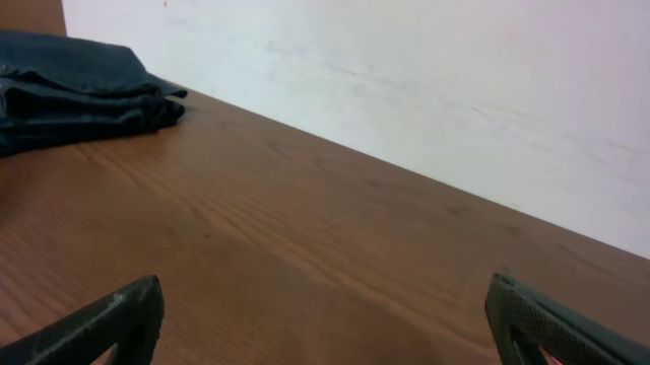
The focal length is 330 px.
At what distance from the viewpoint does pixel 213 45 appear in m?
0.693

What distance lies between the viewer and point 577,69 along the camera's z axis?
46.4 centimetres

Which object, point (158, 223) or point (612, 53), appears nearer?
point (158, 223)

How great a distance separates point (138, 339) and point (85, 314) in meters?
0.020

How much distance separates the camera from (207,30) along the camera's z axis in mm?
687

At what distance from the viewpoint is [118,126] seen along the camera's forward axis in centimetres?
49.0

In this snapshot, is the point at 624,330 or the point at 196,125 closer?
the point at 624,330

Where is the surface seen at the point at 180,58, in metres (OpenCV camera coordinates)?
(-0.321, -0.279, 0.742)

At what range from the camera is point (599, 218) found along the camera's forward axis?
51.9cm

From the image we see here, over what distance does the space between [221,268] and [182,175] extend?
0.182m

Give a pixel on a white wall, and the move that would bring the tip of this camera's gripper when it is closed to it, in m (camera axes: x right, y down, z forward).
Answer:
(405,91), offset (0.145, -0.190, 0.474)

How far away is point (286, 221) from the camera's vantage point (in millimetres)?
410

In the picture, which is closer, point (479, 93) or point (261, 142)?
point (479, 93)

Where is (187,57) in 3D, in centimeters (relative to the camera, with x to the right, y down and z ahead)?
(-30.1, -27.7, 73.3)

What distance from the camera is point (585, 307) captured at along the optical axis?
38.4 cm

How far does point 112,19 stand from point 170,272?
30.08 inches

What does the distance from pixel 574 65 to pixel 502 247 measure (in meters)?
0.280

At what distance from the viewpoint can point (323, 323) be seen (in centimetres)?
29.4
